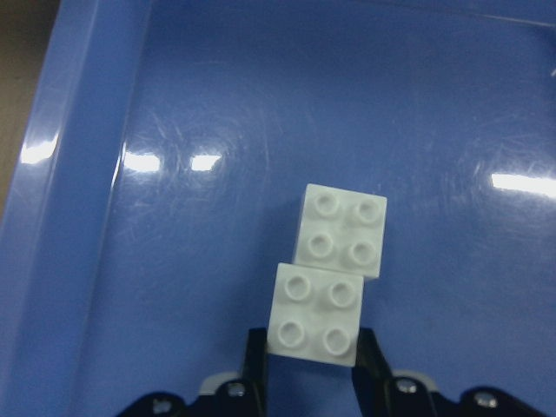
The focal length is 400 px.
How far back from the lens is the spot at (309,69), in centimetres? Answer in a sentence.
The range from the camera to the spot at (309,69) is 19.1 centimetres.
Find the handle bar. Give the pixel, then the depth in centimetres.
I don't see the handle bar anywhere in the frame.
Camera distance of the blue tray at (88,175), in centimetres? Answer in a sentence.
Seen from the camera, the blue tray at (88,175) lies at a depth of 15.8 centimetres.
